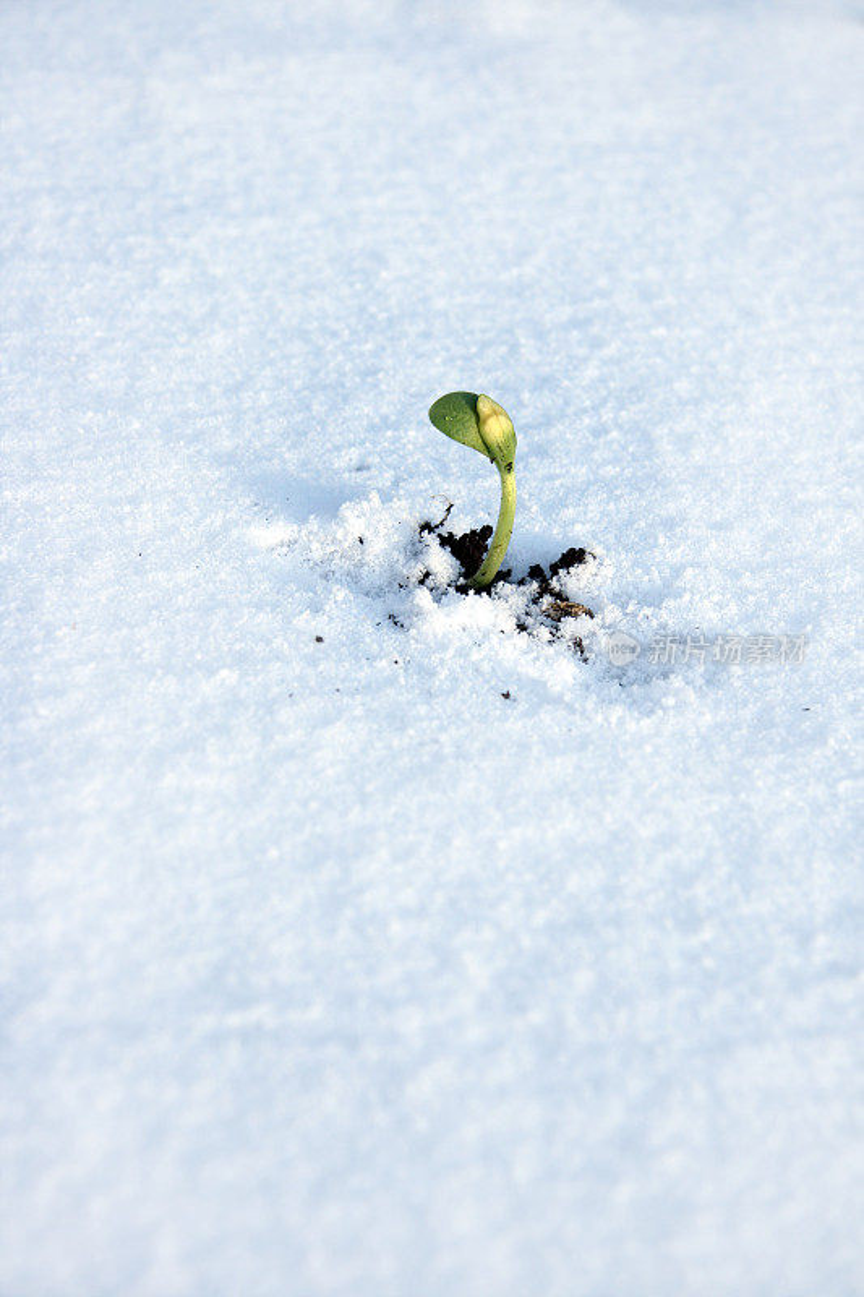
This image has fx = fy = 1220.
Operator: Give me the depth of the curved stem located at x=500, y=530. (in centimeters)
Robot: 39.9 cm
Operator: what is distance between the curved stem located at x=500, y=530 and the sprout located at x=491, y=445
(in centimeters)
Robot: 3.8 cm
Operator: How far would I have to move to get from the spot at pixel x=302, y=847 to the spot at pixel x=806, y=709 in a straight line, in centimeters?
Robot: 16.9 cm
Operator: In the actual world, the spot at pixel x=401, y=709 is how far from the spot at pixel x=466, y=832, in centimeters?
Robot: 4.9 cm
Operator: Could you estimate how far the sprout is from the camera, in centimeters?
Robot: 37.0 cm
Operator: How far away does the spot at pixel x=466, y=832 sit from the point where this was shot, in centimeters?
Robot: 35.8 cm
